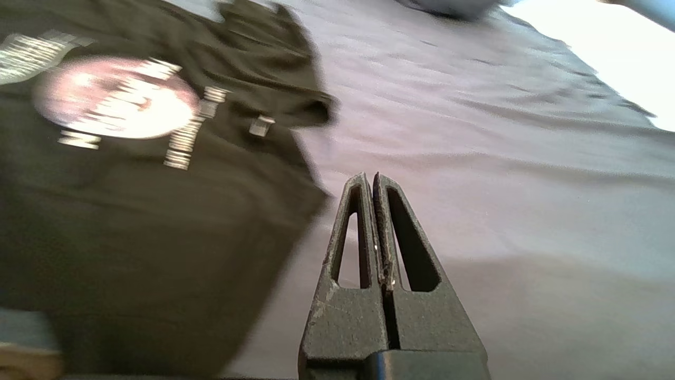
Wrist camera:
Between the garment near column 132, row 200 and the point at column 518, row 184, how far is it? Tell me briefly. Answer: Roughly 14.5 inches in a straight line.
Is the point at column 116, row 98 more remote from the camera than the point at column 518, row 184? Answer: Nope
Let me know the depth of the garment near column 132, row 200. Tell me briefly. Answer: Estimated at 9.9 inches.
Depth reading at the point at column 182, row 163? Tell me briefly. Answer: 11.0 inches from the camera.
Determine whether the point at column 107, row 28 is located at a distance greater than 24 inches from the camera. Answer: Nope
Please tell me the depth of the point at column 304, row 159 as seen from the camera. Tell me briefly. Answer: Roughly 12.2 inches from the viewpoint.
